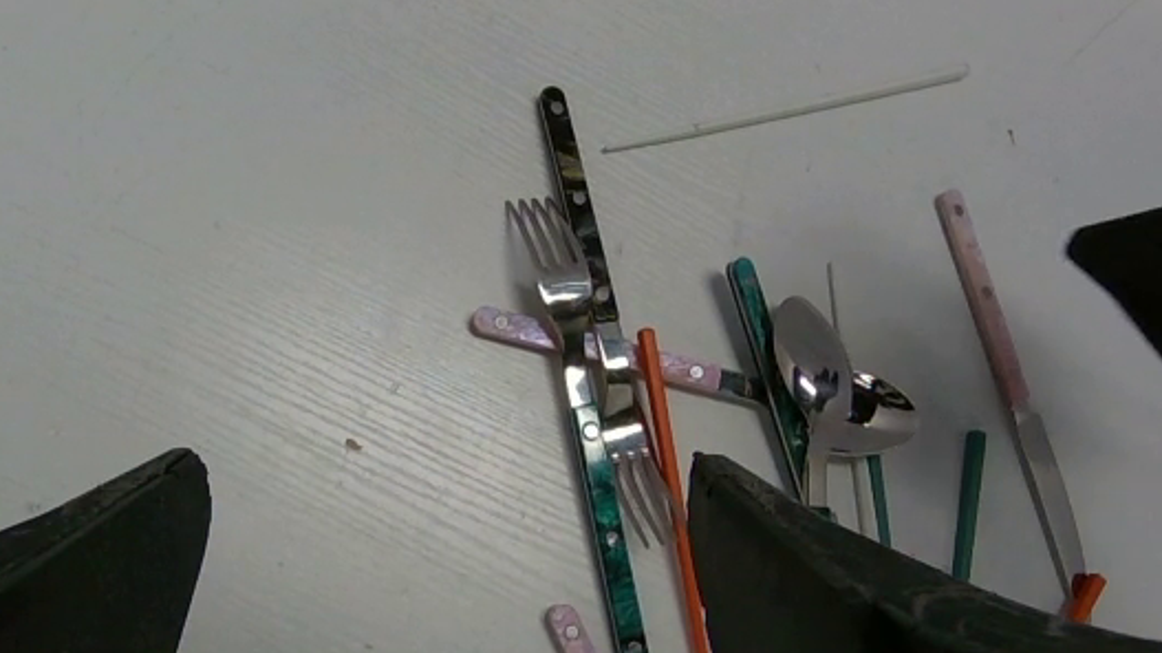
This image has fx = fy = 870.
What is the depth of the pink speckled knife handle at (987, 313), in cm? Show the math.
Physical span ~ 11.8 cm
Edge pixels: (945, 192), (1020, 409)
Span in pixels = sqrt((1020 - 945)**2 + (409 - 192)**2) = 230 px
Distance = focal length * physical span / span in pixels = 870 * 11.8 / 230 = 44.6 cm
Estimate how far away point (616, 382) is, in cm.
37.0
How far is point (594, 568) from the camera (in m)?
0.364
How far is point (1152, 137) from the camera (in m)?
0.507
